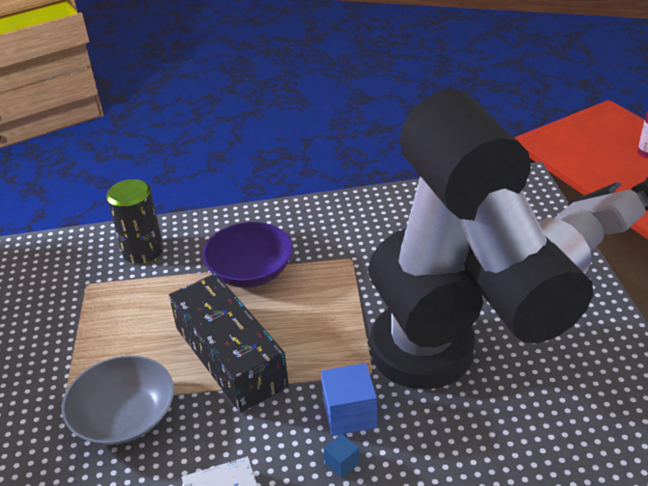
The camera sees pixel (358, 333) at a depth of 1.16 m.
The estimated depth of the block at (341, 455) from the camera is 0.97 m.
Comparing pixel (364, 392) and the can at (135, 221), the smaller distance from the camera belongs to pixel (364, 392).
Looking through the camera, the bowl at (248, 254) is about 1.30 m away.
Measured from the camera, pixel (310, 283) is 1.25 m away.
